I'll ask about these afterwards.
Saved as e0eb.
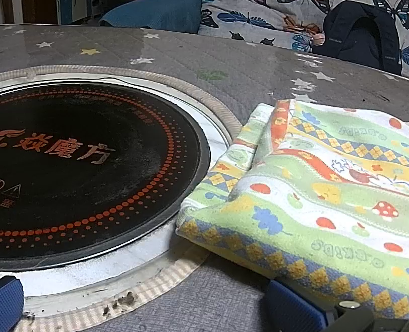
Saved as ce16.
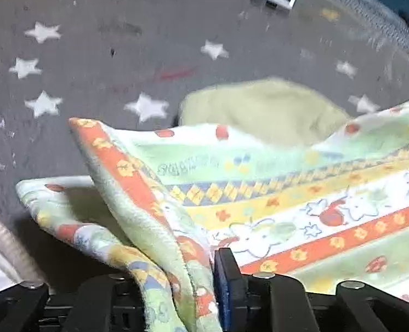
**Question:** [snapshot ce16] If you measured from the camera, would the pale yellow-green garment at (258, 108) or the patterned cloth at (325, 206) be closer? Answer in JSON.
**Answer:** {"value": "patterned cloth"}

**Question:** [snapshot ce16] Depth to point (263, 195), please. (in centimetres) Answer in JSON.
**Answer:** {"value_cm": 18.7}

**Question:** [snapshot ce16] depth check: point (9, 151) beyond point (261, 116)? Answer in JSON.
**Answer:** {"value": false}

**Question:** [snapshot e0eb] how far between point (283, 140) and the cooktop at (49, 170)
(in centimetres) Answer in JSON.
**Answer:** {"value_cm": 12.3}

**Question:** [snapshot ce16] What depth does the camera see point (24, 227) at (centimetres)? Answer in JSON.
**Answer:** {"value_cm": 17.5}

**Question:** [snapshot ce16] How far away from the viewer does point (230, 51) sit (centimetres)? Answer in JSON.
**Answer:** {"value_cm": 30.2}

